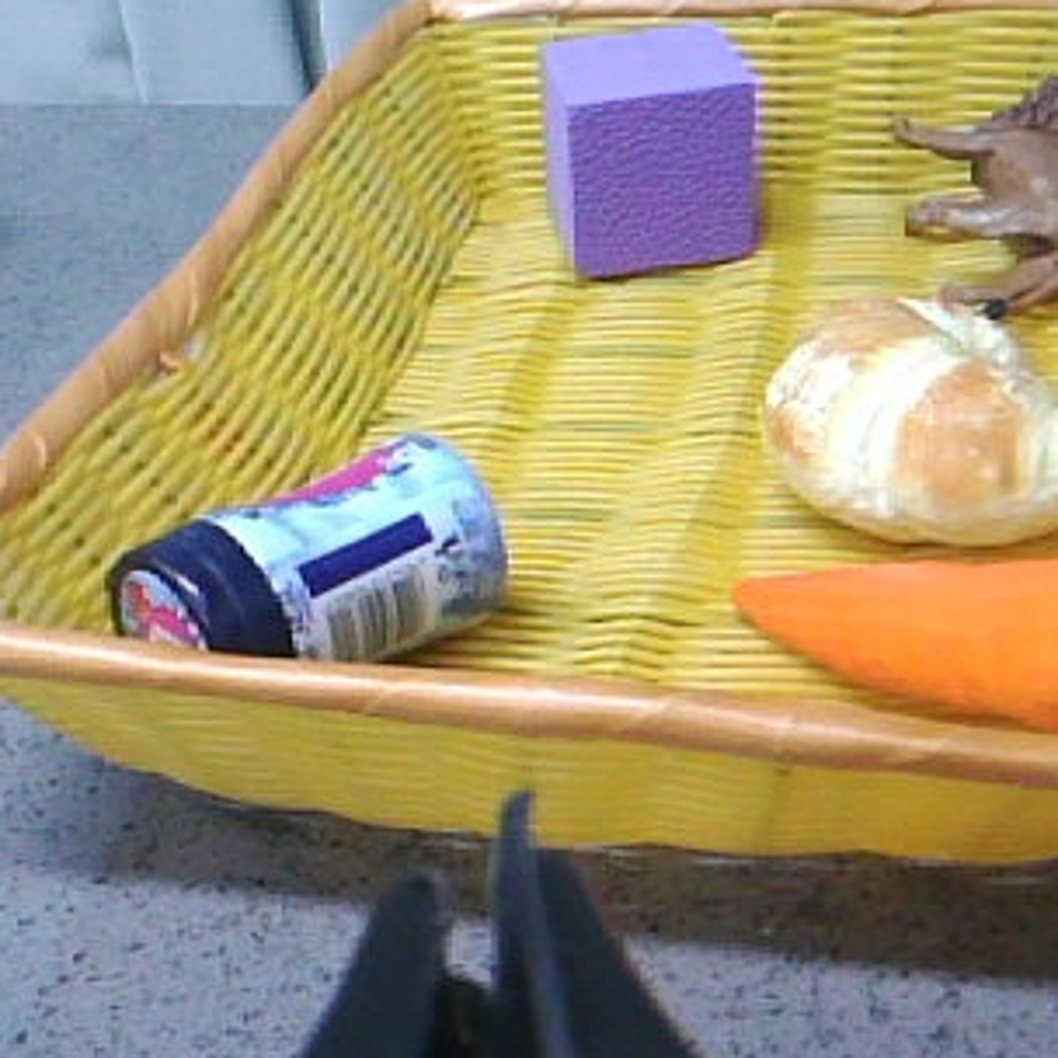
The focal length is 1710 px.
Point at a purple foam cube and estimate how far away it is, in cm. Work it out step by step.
Pixel: (645, 147)
Opposite edges: (643, 32), (670, 267)
Span in the image = √((670 - 643)² + (267 - 32)²) = 237 px
True span ≈ 7.8 cm
Depth = focal length · true span / span in the image = 1710 · 7.8 / 237 = 56.3 cm
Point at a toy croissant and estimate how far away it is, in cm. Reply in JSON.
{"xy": [948, 419], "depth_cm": 40.2}
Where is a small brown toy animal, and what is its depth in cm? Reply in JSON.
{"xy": [1024, 182], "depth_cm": 52.8}
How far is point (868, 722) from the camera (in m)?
0.286
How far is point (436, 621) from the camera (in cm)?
38.8
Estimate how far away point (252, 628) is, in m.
0.354
